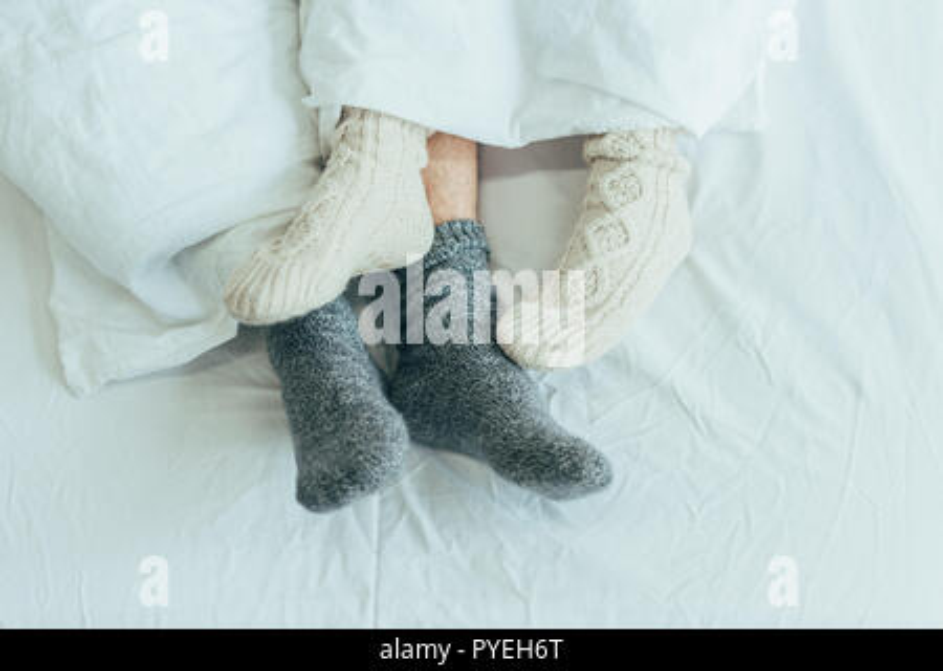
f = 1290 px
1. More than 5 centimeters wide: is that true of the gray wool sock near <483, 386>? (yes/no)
Yes.
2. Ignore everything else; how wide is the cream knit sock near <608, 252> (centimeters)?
9.8 centimeters.
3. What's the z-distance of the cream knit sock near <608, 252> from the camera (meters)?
1.230 meters.
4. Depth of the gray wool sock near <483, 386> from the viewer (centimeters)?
120.7 centimeters.
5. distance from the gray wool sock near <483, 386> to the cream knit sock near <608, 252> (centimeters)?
17.6 centimeters.
